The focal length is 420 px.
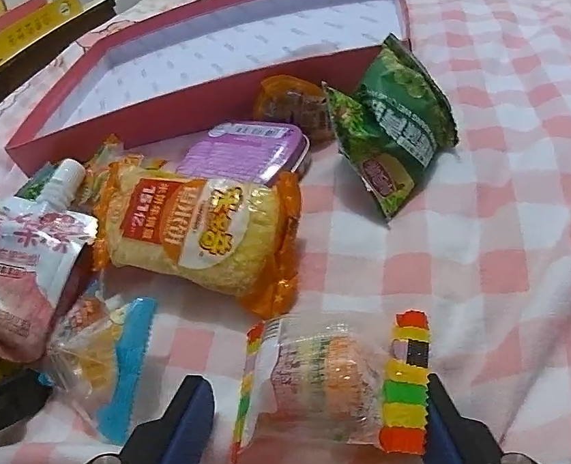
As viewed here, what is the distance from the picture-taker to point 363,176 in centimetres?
15.5

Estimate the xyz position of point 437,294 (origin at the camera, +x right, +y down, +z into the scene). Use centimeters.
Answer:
(4.8, 1.9, 12.6)

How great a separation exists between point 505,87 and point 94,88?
0.340 meters

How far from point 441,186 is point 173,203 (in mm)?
102

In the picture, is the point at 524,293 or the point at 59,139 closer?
the point at 524,293

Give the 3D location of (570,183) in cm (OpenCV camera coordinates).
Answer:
(10.6, -2.1, 13.1)

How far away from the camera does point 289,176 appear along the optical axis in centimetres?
14.9

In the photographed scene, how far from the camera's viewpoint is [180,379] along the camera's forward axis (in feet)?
0.444

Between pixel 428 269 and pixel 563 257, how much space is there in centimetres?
4.7

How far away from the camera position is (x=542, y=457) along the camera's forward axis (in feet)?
0.253

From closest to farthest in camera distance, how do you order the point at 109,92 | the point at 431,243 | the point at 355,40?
the point at 431,243 → the point at 355,40 → the point at 109,92

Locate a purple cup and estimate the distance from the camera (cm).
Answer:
(243, 151), 18.5 cm

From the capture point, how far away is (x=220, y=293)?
0.506ft

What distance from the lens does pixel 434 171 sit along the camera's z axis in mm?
160

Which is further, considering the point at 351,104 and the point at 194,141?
the point at 194,141

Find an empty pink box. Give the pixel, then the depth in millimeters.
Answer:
[202,117], 222 millimeters

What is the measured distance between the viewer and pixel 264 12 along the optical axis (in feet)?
1.078

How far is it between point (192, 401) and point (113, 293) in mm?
89

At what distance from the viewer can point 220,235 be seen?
14.2 centimetres
